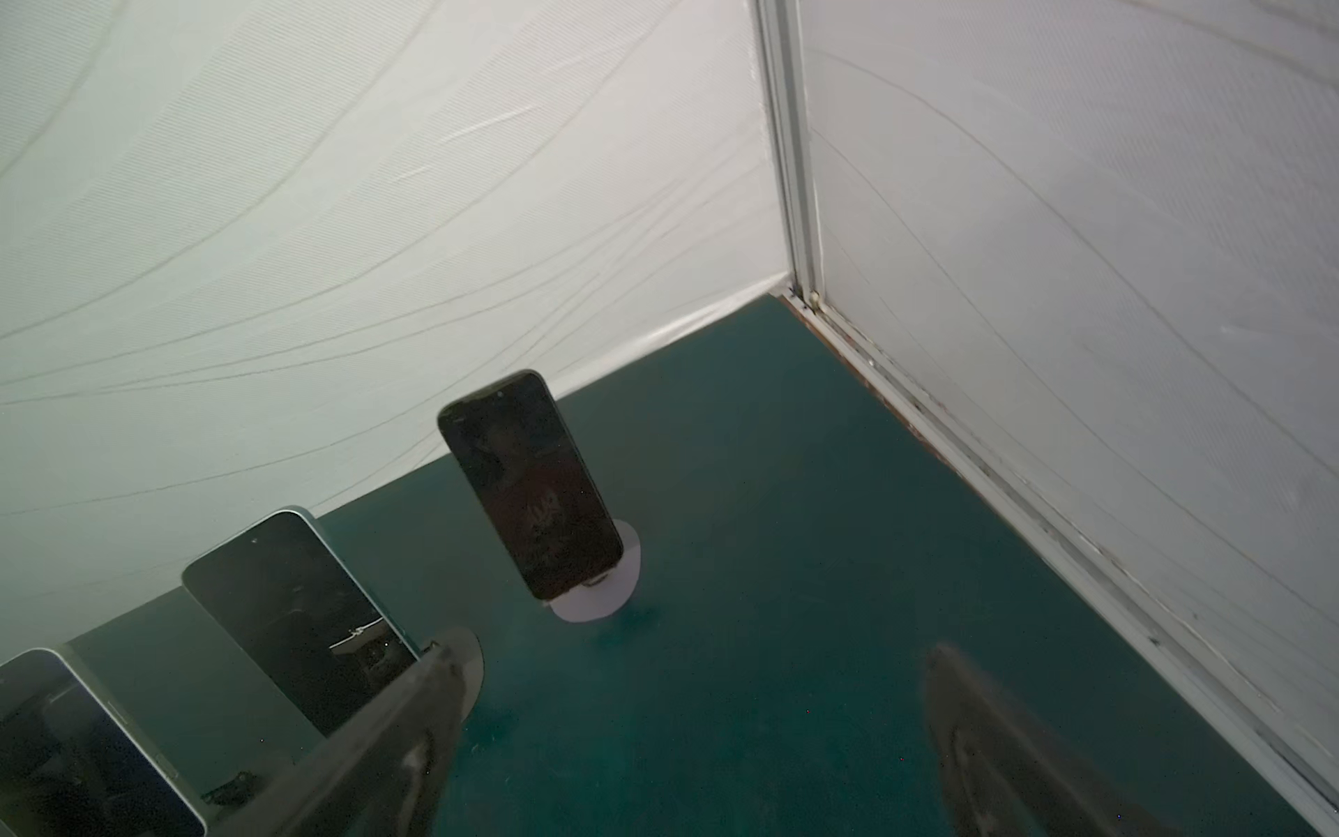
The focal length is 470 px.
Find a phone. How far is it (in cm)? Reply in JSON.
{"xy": [504, 431], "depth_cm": 31.1}
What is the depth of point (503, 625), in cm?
38.9
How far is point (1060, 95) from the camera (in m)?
0.25
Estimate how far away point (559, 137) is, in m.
0.44
